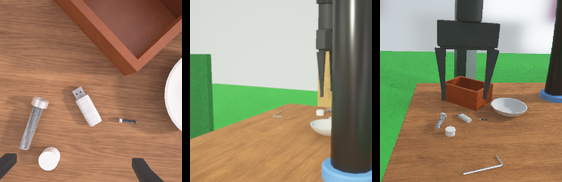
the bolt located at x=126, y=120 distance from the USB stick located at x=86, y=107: 0.051 meters
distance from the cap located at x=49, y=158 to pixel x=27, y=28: 0.158 meters
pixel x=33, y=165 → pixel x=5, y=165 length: 0.101 meters
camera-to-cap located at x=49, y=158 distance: 0.182 meters
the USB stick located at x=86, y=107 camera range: 0.183 meters
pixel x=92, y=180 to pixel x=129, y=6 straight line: 0.215 meters
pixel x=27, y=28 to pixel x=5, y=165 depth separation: 0.085 meters
